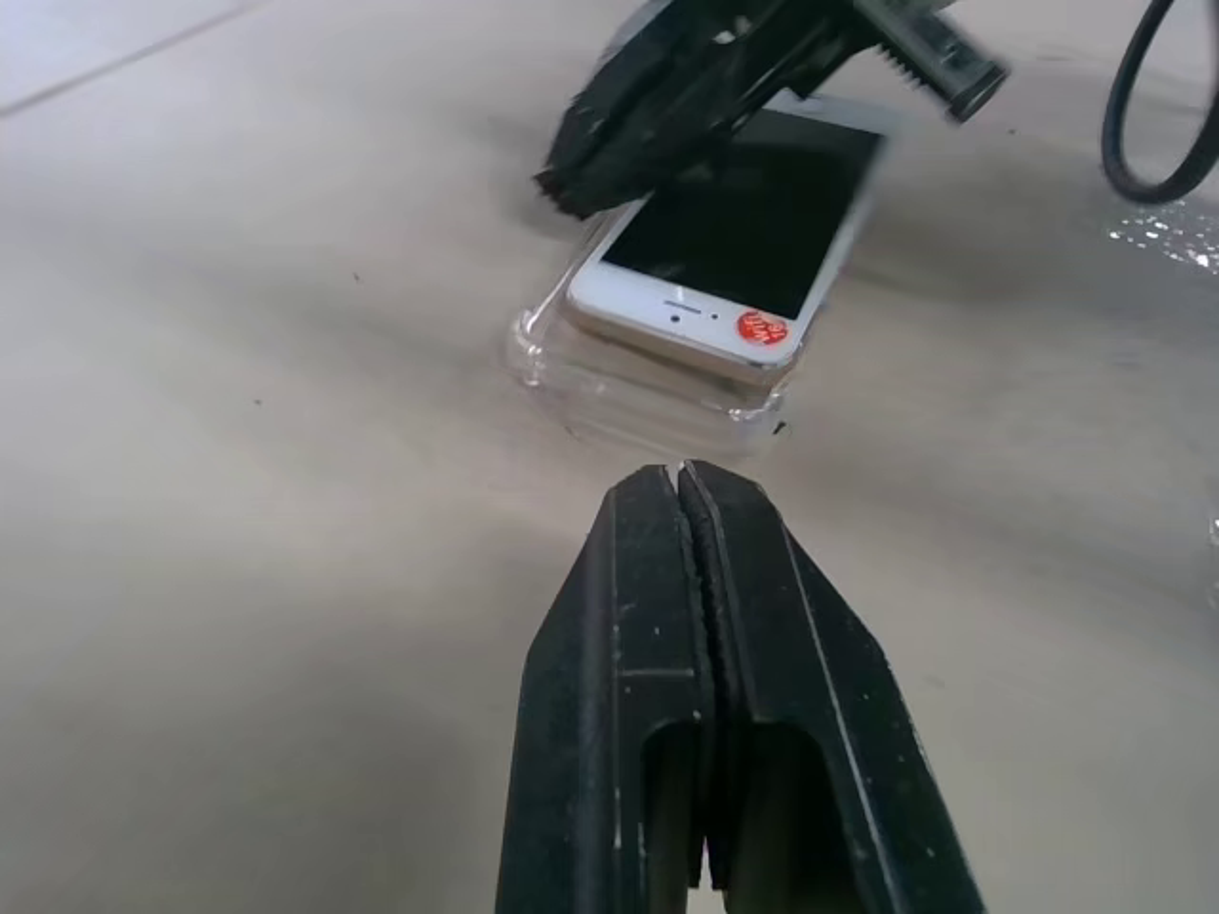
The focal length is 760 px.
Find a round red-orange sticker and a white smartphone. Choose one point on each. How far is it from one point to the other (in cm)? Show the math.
Round red-orange sticker: pixel (759, 328), depth ≈ 16.1 cm
White smartphone: pixel (717, 267), depth ≈ 17.1 cm
Difference across the image ≈ 1.7 cm
Depth difference = 17.1 − 16.1 = 1.0 cm
Distance = √(difference across the image² + depth difference²) = √(1.7² + 1.0²) = 2.0 cm
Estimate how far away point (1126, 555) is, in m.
0.138
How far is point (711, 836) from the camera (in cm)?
6.5
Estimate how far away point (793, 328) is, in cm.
16.3
